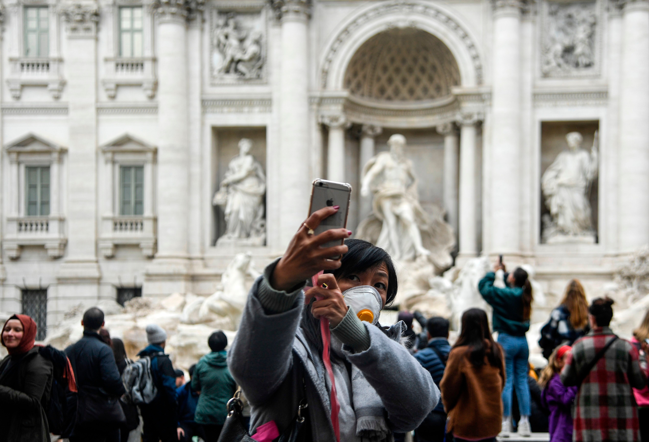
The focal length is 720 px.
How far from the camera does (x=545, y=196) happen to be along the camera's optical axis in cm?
1841

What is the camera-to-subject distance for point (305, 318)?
8.86ft

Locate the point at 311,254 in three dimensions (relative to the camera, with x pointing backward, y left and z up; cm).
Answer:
(-218, 4, -10)

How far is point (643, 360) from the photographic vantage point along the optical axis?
23.0ft

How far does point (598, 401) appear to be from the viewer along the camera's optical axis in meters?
5.84

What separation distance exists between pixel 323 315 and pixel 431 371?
12.9 ft

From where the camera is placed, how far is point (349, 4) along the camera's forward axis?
18.8m

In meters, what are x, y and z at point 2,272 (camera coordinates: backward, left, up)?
(-19.19, 8.55, -1.38)

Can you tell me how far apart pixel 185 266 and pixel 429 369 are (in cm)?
1294

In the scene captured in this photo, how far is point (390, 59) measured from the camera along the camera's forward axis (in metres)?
19.8

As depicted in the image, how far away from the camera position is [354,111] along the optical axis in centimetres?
1966

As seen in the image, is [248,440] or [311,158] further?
[311,158]

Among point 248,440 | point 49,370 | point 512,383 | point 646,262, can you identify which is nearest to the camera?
point 248,440

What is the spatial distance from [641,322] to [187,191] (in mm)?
11719

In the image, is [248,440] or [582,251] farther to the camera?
[582,251]

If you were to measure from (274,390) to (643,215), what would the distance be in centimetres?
1683

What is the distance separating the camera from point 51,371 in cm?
549

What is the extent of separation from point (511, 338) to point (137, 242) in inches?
508

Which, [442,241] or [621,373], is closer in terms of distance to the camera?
[621,373]

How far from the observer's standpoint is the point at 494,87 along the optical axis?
1795cm

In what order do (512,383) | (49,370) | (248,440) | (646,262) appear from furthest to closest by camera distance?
(646,262)
(512,383)
(49,370)
(248,440)

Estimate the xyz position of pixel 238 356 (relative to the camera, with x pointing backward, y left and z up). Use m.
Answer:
(-2.40, 0.29, -0.45)

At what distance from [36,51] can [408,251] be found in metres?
11.4
